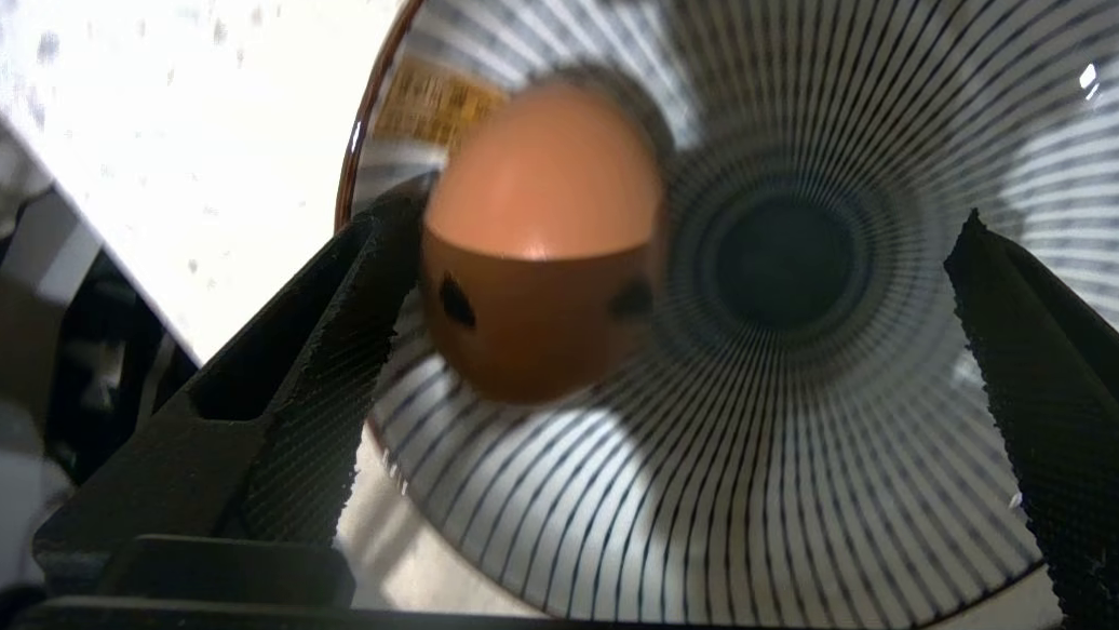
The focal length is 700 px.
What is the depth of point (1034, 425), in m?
0.095
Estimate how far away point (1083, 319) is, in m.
0.095
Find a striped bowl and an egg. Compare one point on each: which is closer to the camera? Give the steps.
Striped bowl: pixel (902, 53), depth ≈ 14.3 cm
Egg: pixel (542, 250), depth ≈ 11.0 cm
Compare the depths: 11.0 < 14.3
Answer: egg
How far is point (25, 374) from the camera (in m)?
0.742
